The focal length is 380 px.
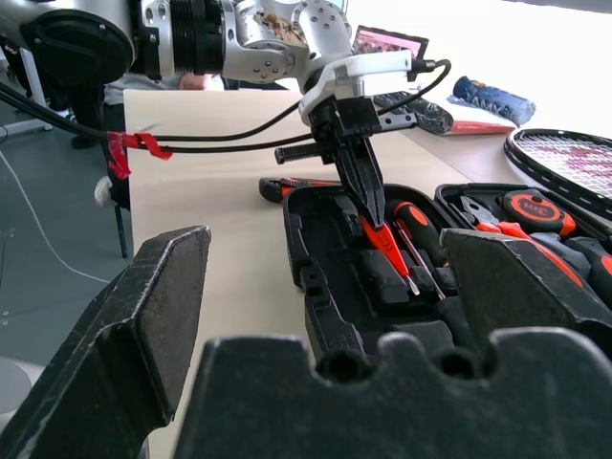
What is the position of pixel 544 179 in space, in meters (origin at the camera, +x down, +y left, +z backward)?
(-0.054, -0.269, -0.416)

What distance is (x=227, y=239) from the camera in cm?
31.1

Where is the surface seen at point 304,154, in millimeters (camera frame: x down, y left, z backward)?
(-62, -3, -322)

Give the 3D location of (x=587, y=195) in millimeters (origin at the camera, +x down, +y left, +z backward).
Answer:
(-32, -282, -369)

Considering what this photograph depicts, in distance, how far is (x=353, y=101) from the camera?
0.922 feet

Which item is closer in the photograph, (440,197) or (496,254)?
(496,254)

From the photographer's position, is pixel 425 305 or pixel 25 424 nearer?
pixel 25 424

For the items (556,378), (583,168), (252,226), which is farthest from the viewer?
(583,168)

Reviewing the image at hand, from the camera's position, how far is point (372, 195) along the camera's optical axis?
29.9 centimetres

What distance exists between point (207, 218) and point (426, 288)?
7.57 inches

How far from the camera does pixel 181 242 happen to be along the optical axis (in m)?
0.079

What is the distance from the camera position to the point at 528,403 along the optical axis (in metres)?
0.042

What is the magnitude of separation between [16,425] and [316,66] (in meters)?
0.297

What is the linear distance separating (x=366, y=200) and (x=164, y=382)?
0.248 m

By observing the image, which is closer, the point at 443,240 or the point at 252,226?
the point at 443,240

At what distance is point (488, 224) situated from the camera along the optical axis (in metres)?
0.325

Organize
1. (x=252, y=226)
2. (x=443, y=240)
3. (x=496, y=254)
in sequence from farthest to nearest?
1. (x=252, y=226)
2. (x=443, y=240)
3. (x=496, y=254)

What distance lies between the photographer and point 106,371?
5.6 centimetres

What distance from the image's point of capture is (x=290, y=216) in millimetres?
300

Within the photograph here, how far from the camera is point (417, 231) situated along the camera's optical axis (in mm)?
308

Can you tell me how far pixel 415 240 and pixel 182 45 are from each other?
23.4 centimetres

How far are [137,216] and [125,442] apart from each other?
0.948ft

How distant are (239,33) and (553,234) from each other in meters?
0.309
